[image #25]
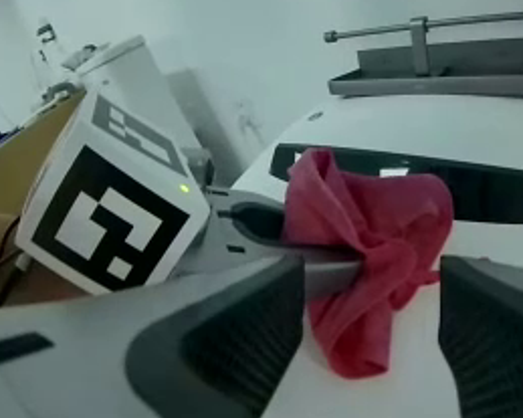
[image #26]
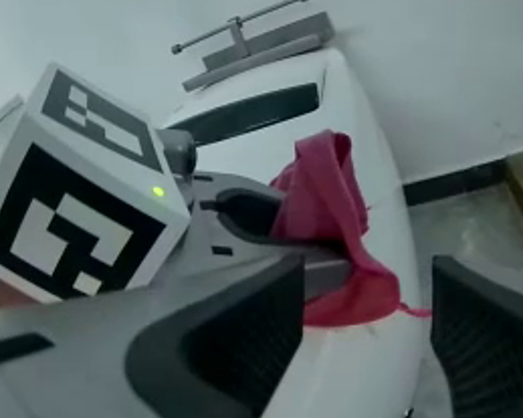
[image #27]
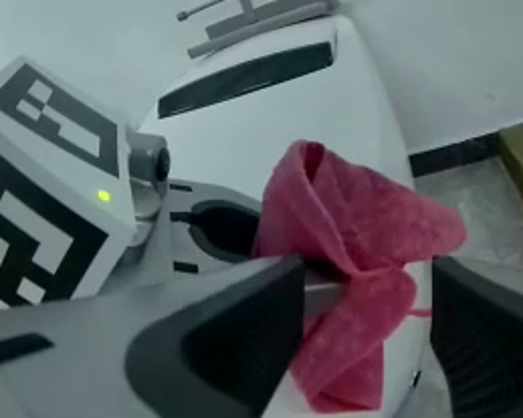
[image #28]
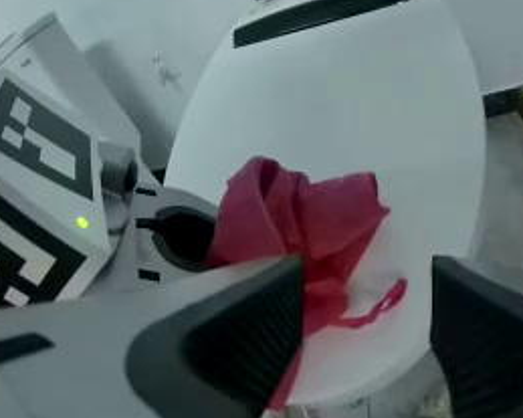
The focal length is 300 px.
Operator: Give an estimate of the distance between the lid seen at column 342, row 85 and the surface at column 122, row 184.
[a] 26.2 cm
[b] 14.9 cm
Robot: a
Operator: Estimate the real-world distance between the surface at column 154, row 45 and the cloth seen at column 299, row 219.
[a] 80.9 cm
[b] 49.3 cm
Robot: a
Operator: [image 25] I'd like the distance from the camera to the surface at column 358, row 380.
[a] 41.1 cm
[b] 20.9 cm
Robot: b
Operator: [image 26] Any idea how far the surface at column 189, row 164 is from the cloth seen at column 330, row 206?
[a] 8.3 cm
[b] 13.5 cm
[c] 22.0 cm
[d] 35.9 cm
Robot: a
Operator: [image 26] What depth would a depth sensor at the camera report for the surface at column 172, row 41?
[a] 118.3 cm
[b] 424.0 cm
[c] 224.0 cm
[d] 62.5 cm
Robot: d
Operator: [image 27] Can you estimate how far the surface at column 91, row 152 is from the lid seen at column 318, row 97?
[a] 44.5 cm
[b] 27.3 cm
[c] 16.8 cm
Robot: b
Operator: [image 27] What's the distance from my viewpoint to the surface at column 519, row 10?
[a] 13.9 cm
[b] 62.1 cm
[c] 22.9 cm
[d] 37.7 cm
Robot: d
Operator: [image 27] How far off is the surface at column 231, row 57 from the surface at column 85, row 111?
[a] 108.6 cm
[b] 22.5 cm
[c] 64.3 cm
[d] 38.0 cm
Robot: d
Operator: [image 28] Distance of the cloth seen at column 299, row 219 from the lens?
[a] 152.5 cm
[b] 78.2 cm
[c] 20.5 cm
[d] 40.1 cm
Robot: c
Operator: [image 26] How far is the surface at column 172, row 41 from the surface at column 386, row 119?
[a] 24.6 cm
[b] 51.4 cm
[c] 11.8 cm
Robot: b
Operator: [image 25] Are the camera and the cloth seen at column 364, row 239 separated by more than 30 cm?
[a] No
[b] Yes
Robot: a
